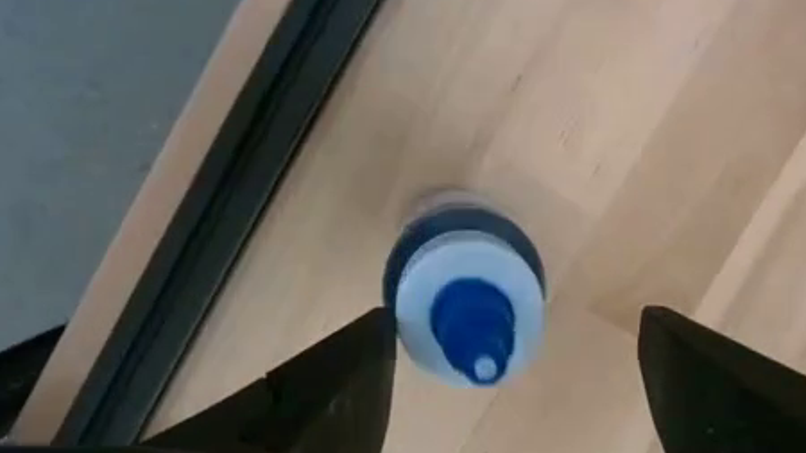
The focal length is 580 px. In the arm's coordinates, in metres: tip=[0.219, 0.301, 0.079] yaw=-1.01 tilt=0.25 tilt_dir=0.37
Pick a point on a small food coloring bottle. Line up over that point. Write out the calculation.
Small food coloring bottle: pixel (466, 290)
Spot straight below the gripper: (524, 331)
Error right in the image: about -0.011 m
Error up in the image: about 0.011 m
Image right, in the arm's axes = (cos(yaw), sin(yaw)) = (cos(-1.01), sin(-1.01)) = (0.532, -0.847)
Image up, in the arm's axes = (-sin(yaw), cos(yaw)) = (0.847, 0.532)
Move = error right * image right + error up * image up = -0.011 * (0.532, -0.847) + 0.011 * (0.847, 0.532) = (0.003, 0.015) m
New position = tip + move = (0.219, 0.301) + (0.003, 0.015) = (0.222, 0.316) m
Distance to move = sqrt(0.003^2 + 0.015^2) = 0.015 m
Already lined up (within 0.02 m)? 0.015 < 0.02, so yes
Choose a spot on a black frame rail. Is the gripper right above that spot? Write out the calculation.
Black frame rail: pixel (233, 170)
Spot straight below the gripper: (524, 331)
Error right in the image: about -0.076 m
Error up in the image: about 0.031 m
Image right, in the arm's axes = (cos(yaw), sin(yaw)) = (cos(-1.01), sin(-1.01)) = (0.532, -0.847)
Image up, in the arm's axes = (-sin(yaw), cos(yaw)) = (0.847, 0.532)
Move = error right * image right + error up * image up = -0.076 * (0.532, -0.847) + 0.031 * (0.847, 0.532) = (-0.014, 0.081) m
New position = tip + move = (0.219, 0.301) + (-0.014, 0.081) = (0.205, 0.382) m
Distance to move = sqrt((-0.014)^2 + 0.081^2) = 0.082 m
Lined up (within 0.02 m)? 0.082 >= 0.02, so no
